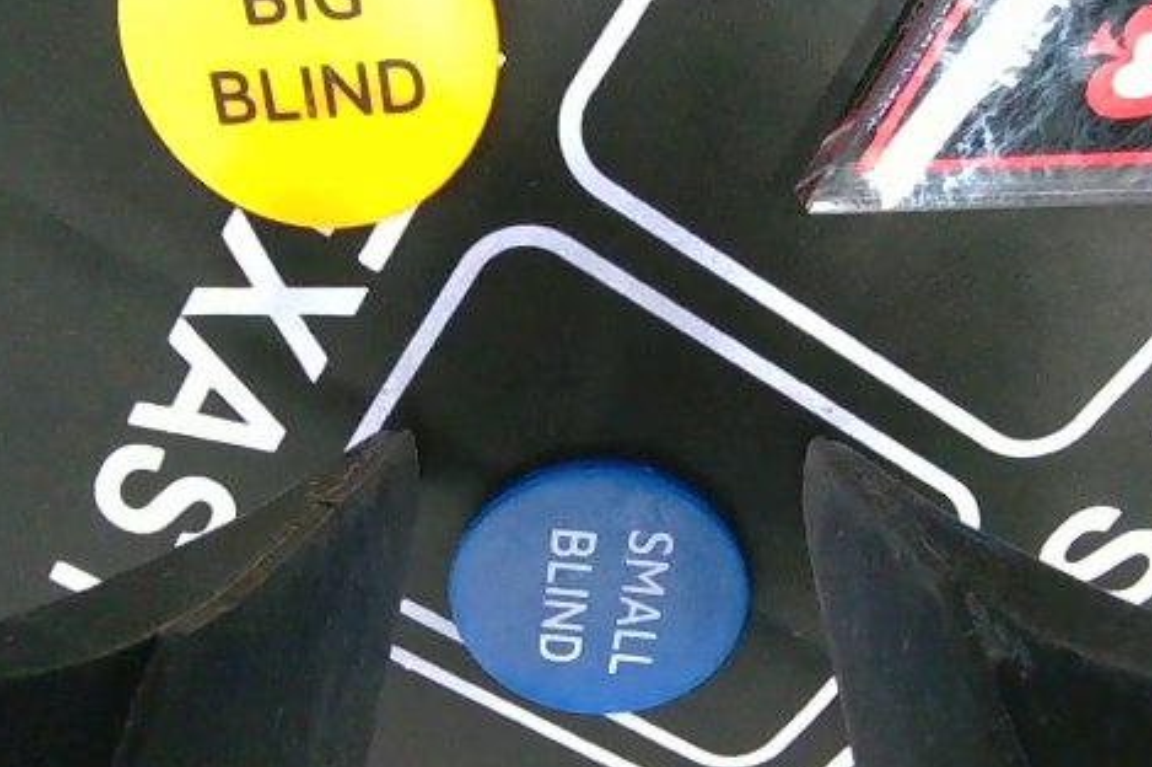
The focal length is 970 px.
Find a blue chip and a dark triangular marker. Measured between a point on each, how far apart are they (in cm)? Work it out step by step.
Blue chip: pixel (598, 586), depth ≈ 15.7 cm
Dark triangular marker: pixel (1094, 50), depth ≈ 12.1 cm
Gap in the image plane ≈ 9.9 cm
Depth gap = 15.7 − 12.1 = 3.6 cm
Straight-line distance = √(gap in the image plane² + depth gap²) = √(9.9² + 3.6²) = 10.5 cm
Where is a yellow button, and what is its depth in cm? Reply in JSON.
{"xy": [308, 13], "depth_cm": 12.2}
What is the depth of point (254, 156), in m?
0.129
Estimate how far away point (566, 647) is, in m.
0.162
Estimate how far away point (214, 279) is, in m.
0.140
